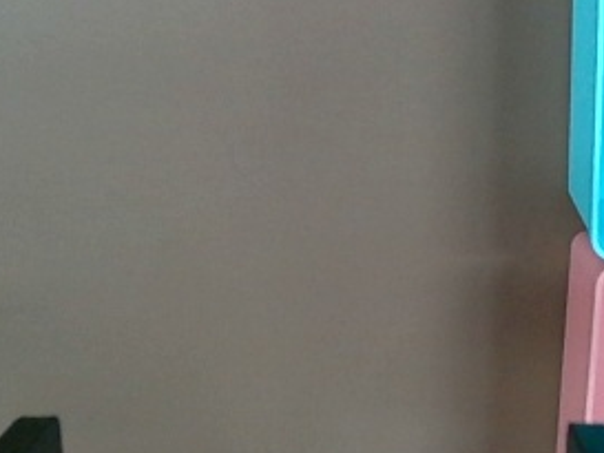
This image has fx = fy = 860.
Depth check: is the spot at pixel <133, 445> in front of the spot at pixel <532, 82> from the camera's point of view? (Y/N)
N

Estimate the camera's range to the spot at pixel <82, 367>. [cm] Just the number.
64.2

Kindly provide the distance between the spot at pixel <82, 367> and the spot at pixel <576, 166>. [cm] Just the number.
37.4

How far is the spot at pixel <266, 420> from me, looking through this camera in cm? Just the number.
64.4

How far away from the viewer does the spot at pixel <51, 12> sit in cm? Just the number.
57.1

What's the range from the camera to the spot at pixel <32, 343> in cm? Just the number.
63.9

